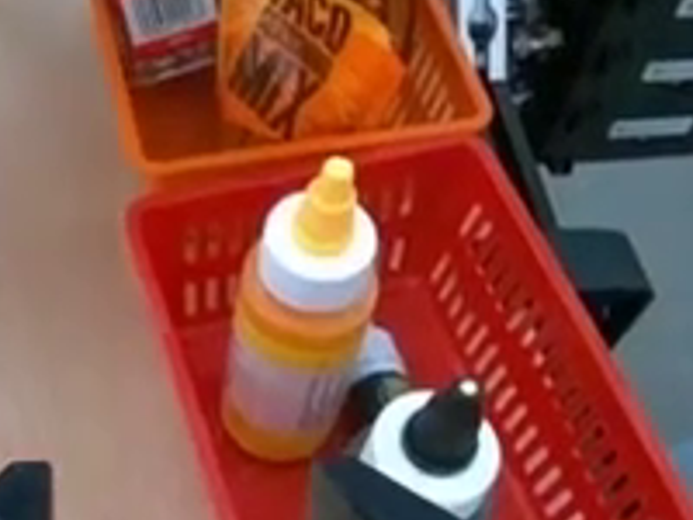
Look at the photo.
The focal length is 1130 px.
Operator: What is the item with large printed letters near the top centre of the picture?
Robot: a taco mix packet
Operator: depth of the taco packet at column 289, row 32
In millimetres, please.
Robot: 359
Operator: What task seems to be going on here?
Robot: The gripper seems to be picking up or placing items in plastic baskets.
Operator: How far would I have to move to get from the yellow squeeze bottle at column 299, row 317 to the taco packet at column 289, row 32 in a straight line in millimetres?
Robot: 117
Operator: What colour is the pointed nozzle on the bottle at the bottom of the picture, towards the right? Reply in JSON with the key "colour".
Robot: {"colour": "black"}
